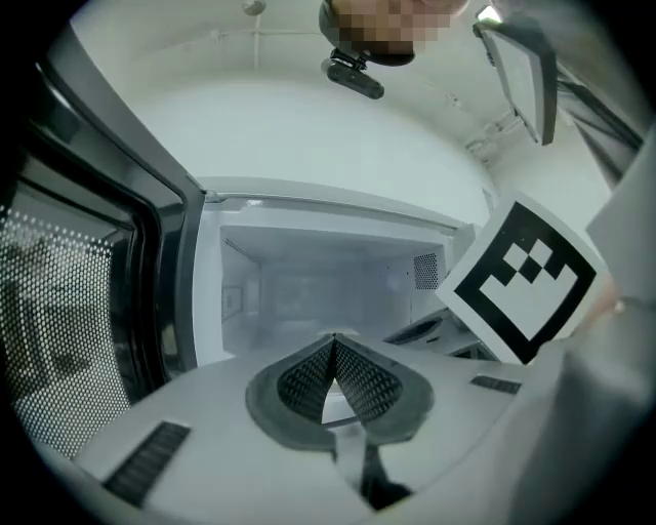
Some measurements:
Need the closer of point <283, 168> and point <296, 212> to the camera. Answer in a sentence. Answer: Point <296, 212> is the nearer one.
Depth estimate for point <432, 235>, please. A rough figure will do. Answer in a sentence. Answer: I'd estimate 18 centimeters.
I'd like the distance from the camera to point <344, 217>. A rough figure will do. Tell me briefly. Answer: Maybe 15 centimeters.
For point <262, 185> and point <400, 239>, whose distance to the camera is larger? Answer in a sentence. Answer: It's point <262, 185>.
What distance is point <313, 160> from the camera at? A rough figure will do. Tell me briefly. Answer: 81 centimeters or so.
